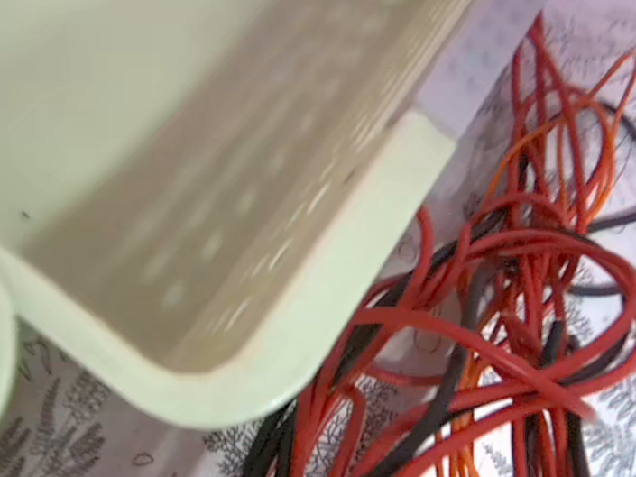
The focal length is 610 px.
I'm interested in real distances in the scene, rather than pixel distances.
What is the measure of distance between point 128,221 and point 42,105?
0.132 ft

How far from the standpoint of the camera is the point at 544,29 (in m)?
0.233

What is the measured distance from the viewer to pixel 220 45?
191 mm

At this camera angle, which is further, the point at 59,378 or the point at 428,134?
the point at 59,378

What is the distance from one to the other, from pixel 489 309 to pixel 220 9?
0.124 metres

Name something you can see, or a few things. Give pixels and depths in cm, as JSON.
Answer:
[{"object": "green basket", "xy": [209, 389], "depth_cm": 8.8}]

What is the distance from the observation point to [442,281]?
0.186 metres

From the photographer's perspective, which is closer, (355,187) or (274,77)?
(355,187)

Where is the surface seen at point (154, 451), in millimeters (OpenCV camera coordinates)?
(-44, 53, 163)

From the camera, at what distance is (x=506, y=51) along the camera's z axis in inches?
4.63

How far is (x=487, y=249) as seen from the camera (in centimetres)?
18.9

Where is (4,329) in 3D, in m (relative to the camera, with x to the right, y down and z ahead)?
(-0.042, 0.011, 0.080)

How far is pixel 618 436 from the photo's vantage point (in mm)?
206

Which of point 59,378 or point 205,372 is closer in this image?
point 205,372

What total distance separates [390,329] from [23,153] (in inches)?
4.41

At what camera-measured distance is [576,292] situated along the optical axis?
0.210 m

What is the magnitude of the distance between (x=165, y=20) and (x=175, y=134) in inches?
1.41

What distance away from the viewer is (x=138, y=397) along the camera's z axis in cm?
8.5
